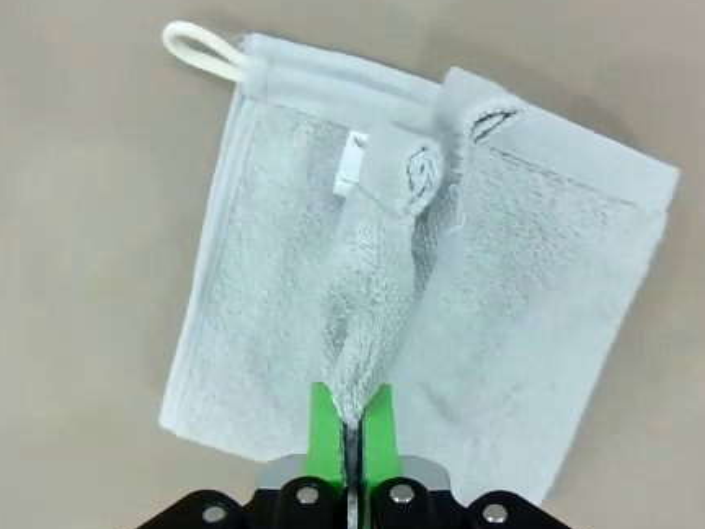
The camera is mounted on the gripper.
The point at (682, 493) or the cloth located at (377, 324): which one is farther away from the camera?
point at (682, 493)
ok so the point at (492, 503) and the point at (330, 120), which one is further away from the camera in this shot
point at (330, 120)
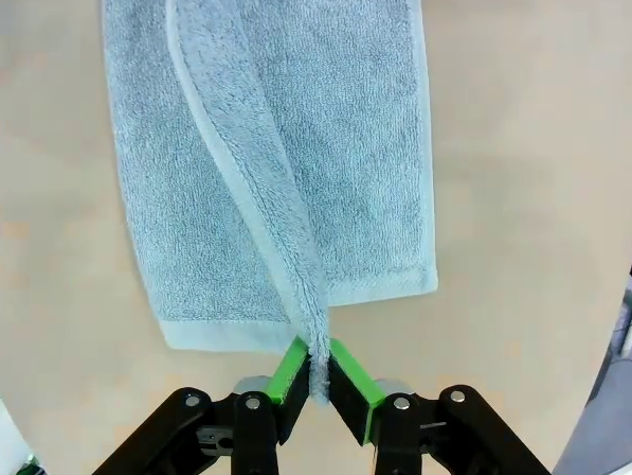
The point at (597, 294) or the towel located at (276, 144): which one is farther away from the camera?
point at (597, 294)
ok so the point at (627, 406) and the point at (263, 452), which one is further away from the camera in this shot
point at (627, 406)
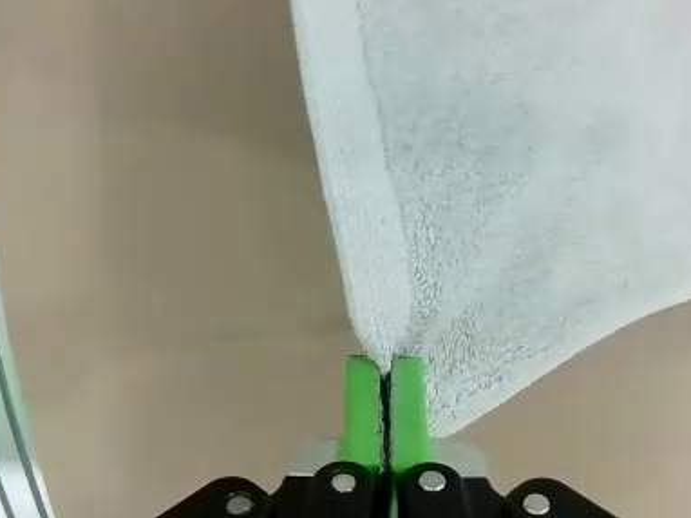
The towel located at (599, 76) or the point at (207, 466): which one is farther away from the camera?
point at (207, 466)
ok so the point at (183, 361) and the point at (550, 145), which one is further away from the camera in this shot
point at (183, 361)
